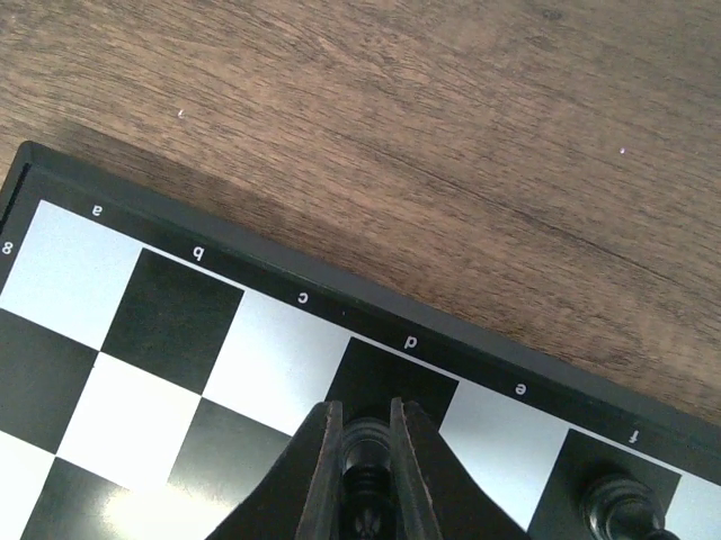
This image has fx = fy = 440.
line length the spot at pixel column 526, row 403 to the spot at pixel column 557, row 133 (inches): 3.2
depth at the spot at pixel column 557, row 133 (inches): 5.3
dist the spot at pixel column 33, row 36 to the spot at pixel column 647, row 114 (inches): 7.8
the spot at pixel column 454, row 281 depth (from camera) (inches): 5.3
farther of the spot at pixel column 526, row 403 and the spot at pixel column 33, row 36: spot at pixel column 33, row 36
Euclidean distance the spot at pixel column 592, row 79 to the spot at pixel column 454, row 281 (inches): 3.0
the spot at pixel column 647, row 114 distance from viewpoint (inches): 5.3
